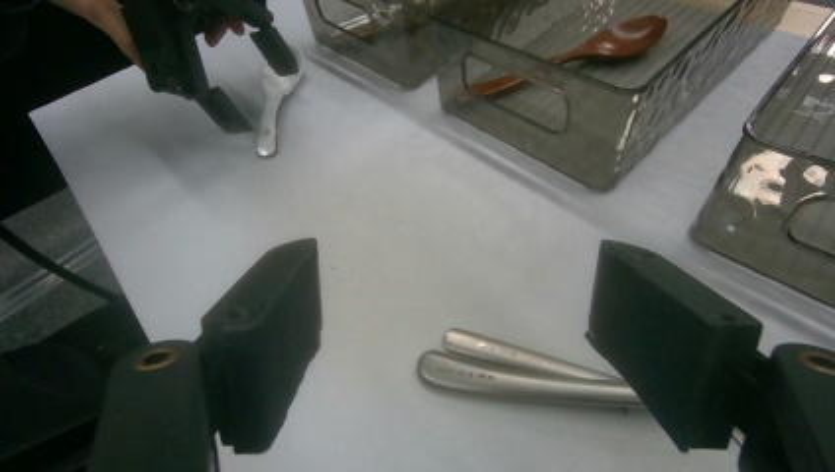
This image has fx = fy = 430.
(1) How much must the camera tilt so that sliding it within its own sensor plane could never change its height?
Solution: About 37 deg.
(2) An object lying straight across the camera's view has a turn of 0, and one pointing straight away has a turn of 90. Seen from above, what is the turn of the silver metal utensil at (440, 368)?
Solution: About 13 deg.
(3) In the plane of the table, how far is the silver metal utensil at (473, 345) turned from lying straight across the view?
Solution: About 19 deg.
